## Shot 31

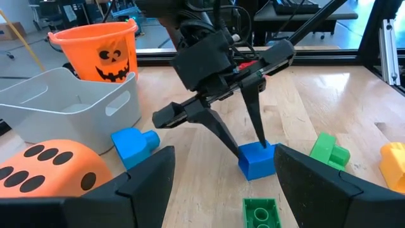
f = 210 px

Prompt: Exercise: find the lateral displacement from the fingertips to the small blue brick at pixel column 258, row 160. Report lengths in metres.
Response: right: 0.052m

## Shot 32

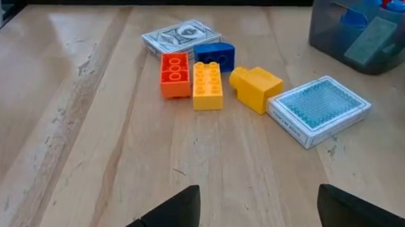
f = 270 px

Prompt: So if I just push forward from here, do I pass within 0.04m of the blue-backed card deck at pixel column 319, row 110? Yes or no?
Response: no

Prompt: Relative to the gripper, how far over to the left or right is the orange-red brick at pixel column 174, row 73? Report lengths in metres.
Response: left: 0.078m

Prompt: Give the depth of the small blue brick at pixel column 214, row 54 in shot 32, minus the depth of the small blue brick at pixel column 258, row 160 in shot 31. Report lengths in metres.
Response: 0.092m

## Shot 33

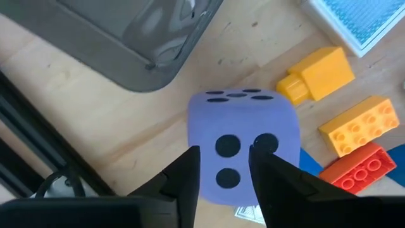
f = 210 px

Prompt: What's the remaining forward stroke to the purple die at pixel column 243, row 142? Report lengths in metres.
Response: around 0.021m

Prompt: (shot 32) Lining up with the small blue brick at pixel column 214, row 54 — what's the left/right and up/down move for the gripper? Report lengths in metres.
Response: left: 0.033m, then up: 0.050m

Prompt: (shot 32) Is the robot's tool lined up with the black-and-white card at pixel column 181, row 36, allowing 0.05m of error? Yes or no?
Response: no

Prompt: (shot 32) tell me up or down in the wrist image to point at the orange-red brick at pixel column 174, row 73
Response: up

